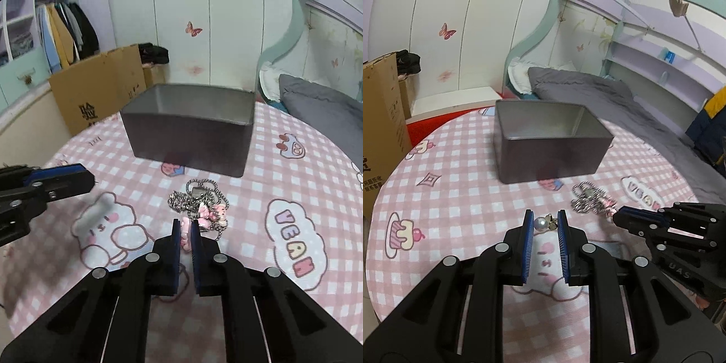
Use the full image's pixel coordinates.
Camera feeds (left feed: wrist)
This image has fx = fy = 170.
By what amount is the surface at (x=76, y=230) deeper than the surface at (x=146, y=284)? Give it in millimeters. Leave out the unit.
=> 89
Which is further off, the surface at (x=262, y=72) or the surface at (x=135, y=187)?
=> surface at (x=262, y=72)
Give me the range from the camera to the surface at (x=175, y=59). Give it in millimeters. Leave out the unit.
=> 1085
